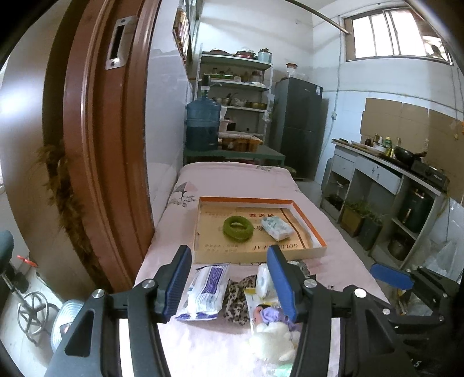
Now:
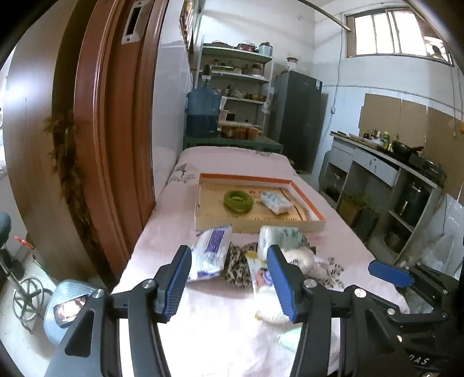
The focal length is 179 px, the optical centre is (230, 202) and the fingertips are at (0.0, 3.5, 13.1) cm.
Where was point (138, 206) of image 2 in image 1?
[137, 237]
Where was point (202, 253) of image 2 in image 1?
[201, 293]
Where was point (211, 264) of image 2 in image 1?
[209, 306]
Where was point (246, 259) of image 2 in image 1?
[245, 295]
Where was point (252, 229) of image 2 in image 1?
[251, 260]
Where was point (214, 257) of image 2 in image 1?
[212, 298]
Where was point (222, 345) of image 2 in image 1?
out of view
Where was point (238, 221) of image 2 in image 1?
[237, 252]
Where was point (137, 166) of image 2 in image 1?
[131, 194]
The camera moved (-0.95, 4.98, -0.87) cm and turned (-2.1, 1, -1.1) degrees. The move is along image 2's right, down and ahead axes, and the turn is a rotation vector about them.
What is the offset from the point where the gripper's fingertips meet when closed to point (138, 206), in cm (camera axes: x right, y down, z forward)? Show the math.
Match in image 1: (137, 237)
Lens distortion: too large to triangulate
Depth by eye ≈ 32.4 cm
Right of the camera ≈ -18.3 cm
Down from the camera ≈ 0.8 cm
Offset = (right, down, depth) − fingertips = (-18.3, 0.8, 32.4) − (0.0, 3.5, 13.1) = (-18.3, -2.7, 19.3) cm
Between the fingers? no
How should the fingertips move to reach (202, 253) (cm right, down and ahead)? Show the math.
Match in image 1: (201, 293)
Lens distortion: too large to triangulate
Depth by eye ≈ 24.1 cm
Right of the camera ≈ -3.8 cm
Down from the camera ≈ 7.1 cm
Offset = (right, down, depth) − fingertips = (-3.8, 7.1, 24.1) − (0.0, 3.5, 13.1) = (-3.8, 3.6, 11.0) cm
Between the fingers? no
